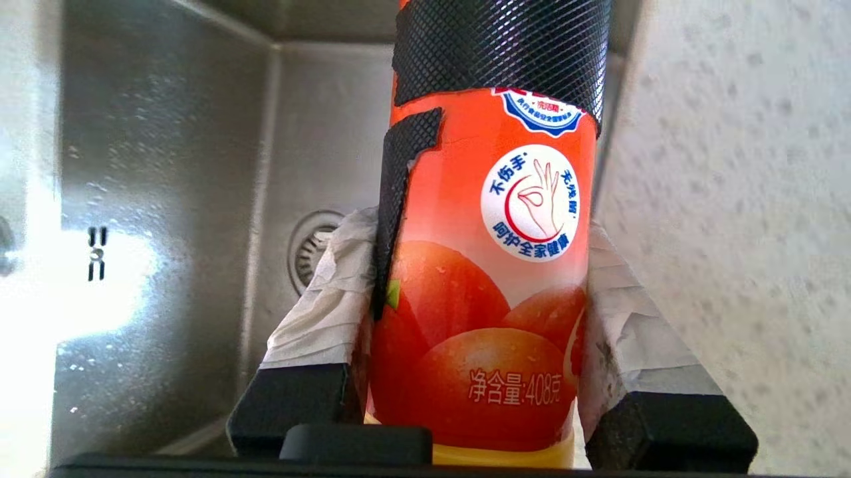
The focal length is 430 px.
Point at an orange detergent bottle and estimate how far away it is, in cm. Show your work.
Position in the image: (477, 332)
Edges: (389, 267), (584, 283)
Size in pixels = √((584 − 389)² + (283 − 267)²) = 196 px
Physical size ≈ 4.8 cm
Distance from the camera = focal length × physical size ÷ size in pixels = 430 × 4.8 ÷ 196 = 10.5 cm
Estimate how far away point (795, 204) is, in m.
0.133
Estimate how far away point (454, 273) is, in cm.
9.8
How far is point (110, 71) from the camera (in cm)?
34.7
